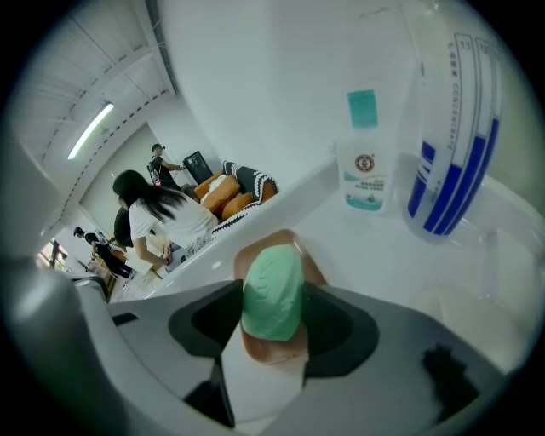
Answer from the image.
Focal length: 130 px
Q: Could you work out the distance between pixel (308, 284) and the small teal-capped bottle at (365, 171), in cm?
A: 11.4
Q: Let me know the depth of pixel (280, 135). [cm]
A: 36.3
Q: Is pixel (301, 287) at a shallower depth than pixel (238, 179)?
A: Yes
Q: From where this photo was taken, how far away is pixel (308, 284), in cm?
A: 8.9
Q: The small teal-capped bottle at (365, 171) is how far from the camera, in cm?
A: 10.4
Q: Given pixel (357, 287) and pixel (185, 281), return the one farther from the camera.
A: pixel (185, 281)
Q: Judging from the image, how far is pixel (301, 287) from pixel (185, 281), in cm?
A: 16.1
